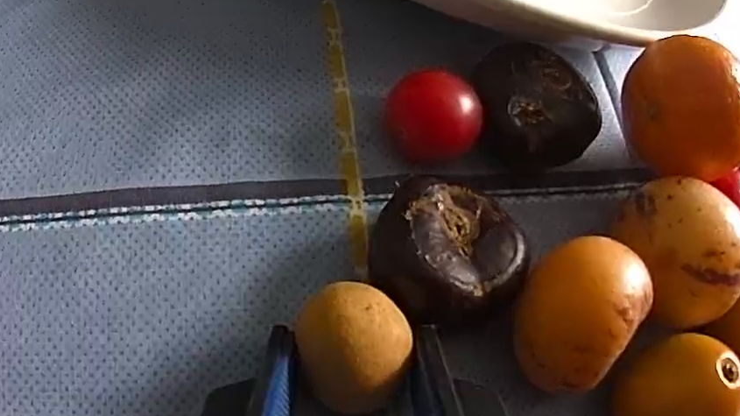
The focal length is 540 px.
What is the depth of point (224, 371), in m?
0.124
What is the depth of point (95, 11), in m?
0.162
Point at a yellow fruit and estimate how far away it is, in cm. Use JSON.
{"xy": [585, 299], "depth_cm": 11.2}
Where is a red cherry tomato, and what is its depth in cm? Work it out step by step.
Location: (434, 117)
Edge pixels: (385, 124), (481, 106)
Span in the image = √((481 - 385)² + (124 - 106)²) = 98 px
Real span ≈ 2.7 cm
Depth = focal length · real span / span in the image = 540 · 2.7 / 98 = 14.9 cm
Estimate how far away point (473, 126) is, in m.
0.144
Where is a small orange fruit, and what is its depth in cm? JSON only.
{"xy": [687, 94], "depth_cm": 12.7}
